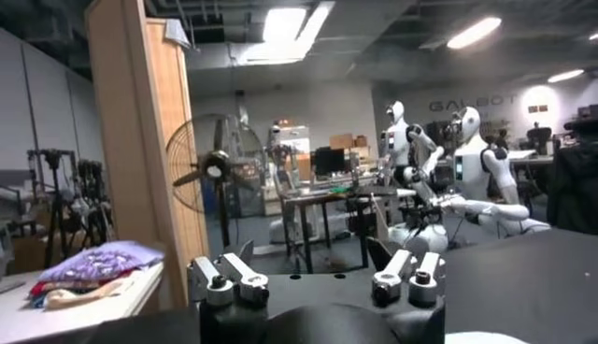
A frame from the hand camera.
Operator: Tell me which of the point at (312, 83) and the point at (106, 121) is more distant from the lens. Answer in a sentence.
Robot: Comparing how far the point at (312, 83) and the point at (106, 121) are from the camera, the farther is the point at (312, 83).
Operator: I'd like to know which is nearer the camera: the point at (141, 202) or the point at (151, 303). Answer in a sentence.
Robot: Between the point at (141, 202) and the point at (151, 303), the one closer to the camera is the point at (151, 303).
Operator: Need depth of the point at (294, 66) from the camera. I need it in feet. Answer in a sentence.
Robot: Along the camera's viewing axis, the point at (294, 66) is 24.3 ft out.
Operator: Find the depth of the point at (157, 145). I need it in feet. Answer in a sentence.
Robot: The z-distance from the camera to the point at (157, 145) is 3.4 ft.
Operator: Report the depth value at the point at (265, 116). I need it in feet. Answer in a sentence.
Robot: The camera is separated from the point at (265, 116) by 26.5 ft.
